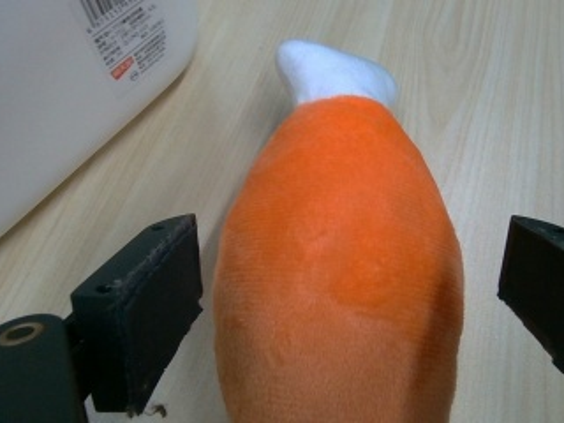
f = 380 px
### Locate the barcode label and estimate the distance from the camera (inches).
124,34, 5.1 inches

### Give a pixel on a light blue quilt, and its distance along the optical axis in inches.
This image doesn't seem to have a light blue quilt in it.

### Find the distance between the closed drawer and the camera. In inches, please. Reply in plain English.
I can't answer that: there isn't a closed drawer in the photo.

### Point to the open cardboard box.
There isn't an open cardboard box in this view.

### Can you tell how far the point at 110,154 is from the camera? In inches, please. Reply in plain English.
Looks like 6.6 inches.

